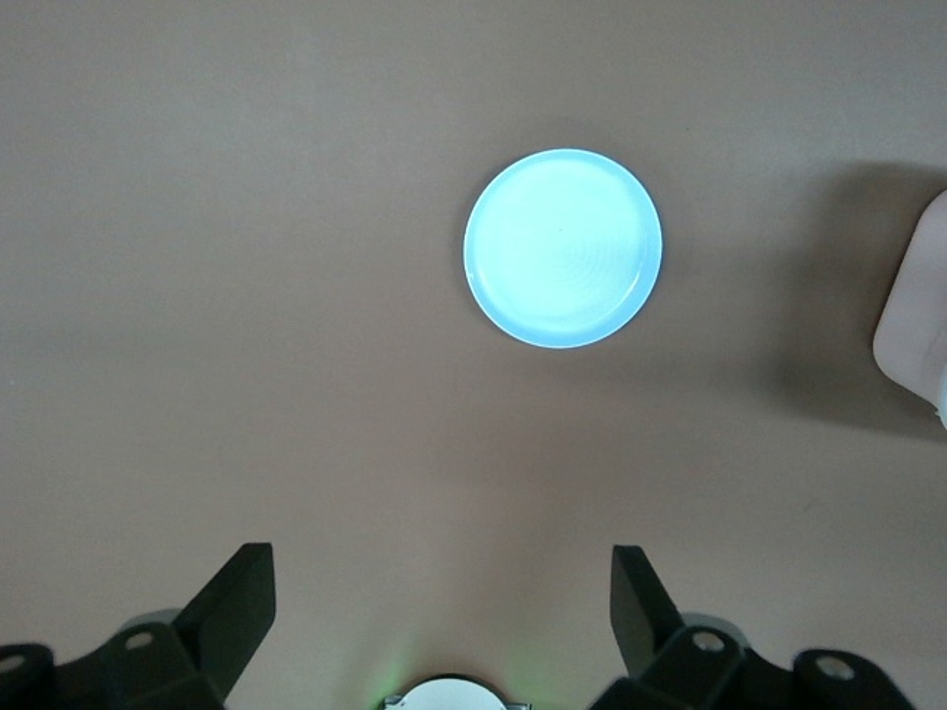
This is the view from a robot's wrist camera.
Is the gap between the fingertips and the blue plate at pixel <564, 228> smaller than 20 cm?
Answer: no
